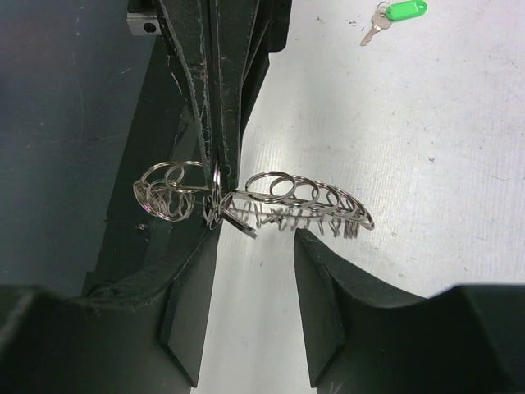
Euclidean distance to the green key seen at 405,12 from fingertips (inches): 15.2
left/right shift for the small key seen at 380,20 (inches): right by 6.0
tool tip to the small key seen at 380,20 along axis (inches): 13.4
